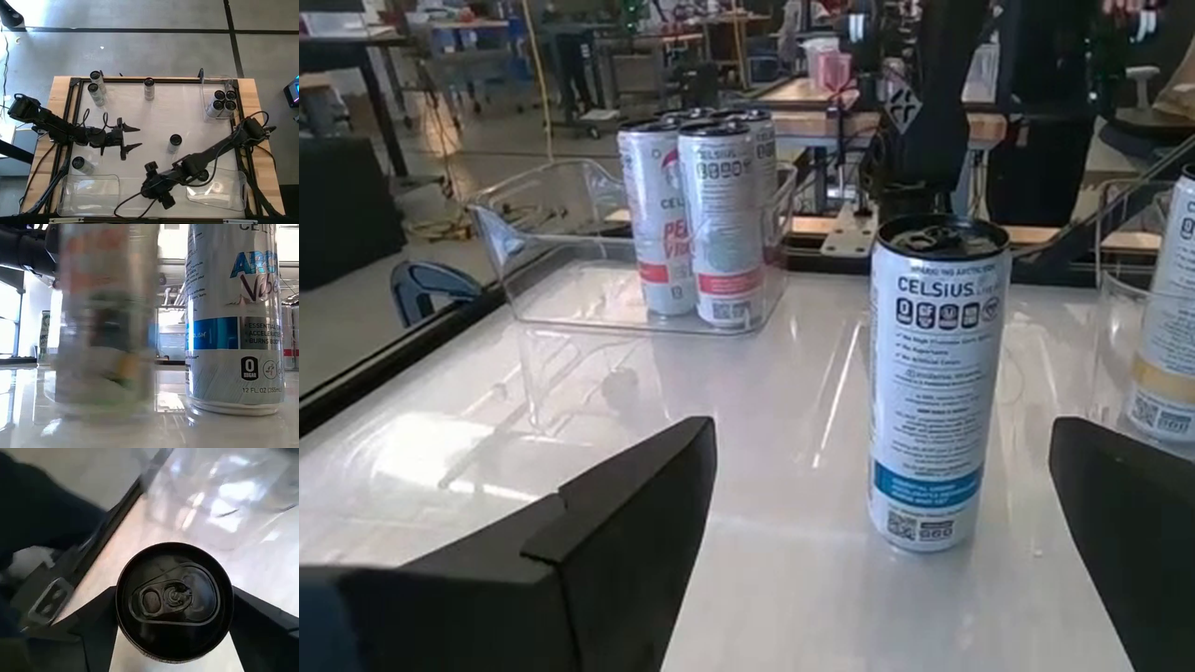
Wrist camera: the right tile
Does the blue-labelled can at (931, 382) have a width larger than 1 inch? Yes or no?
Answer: Yes.
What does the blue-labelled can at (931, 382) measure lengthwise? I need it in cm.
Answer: That's around 16.1 centimeters.
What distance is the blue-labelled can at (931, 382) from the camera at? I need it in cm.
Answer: 25.2 centimeters, roughly.
